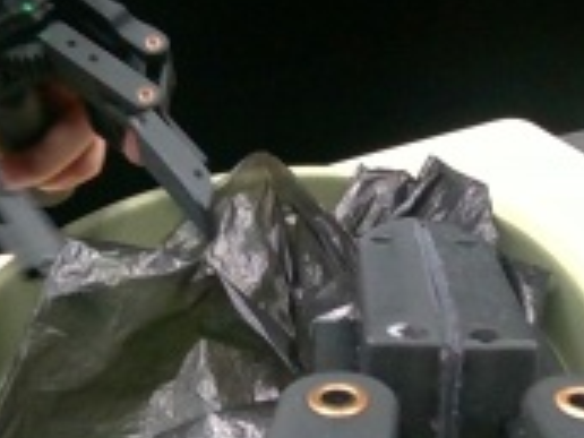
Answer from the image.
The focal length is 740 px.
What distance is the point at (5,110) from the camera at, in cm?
27.0 cm from the camera.
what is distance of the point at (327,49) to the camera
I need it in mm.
It's roughly 1366 mm from the lens.
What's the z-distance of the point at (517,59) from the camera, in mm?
Somewhere near 1534 mm.
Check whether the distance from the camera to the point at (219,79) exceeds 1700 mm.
no
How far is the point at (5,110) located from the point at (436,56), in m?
About 1.282 m, straight-line.
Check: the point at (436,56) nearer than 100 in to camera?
yes
